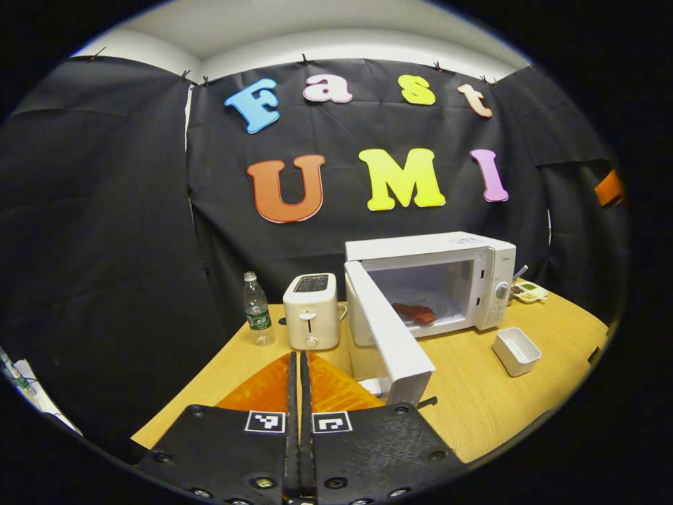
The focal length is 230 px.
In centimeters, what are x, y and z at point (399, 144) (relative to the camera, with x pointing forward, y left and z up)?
(81.3, -28.1, 50.4)

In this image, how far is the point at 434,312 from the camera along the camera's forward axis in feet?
1.709

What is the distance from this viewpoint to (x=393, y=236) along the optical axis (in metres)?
0.860

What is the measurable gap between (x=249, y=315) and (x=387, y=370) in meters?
0.437

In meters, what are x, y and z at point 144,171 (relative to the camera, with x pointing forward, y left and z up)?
(0.505, 0.638, 0.326)

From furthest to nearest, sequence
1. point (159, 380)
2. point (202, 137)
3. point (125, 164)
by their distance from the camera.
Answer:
point (202, 137), point (159, 380), point (125, 164)

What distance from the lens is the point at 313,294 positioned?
0.470 m

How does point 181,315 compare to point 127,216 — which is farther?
point 181,315

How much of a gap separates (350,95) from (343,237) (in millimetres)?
726

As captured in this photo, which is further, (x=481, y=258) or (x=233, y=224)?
(x=233, y=224)

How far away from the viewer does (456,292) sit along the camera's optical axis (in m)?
0.526

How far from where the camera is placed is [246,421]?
56 mm

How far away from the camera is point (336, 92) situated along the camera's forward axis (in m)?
0.756

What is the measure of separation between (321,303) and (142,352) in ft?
2.189

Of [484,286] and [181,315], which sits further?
[181,315]

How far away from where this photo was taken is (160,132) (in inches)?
20.76

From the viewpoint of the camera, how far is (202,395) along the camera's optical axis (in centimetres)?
28.1

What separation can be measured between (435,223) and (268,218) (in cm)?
66.6

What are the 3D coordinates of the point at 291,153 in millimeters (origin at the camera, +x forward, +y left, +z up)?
(787, 165, 440)

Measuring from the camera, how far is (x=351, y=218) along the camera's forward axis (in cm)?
84.0

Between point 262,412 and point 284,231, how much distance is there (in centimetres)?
78.6

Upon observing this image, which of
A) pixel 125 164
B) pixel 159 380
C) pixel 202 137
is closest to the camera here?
pixel 125 164

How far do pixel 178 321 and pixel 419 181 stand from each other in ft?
3.670
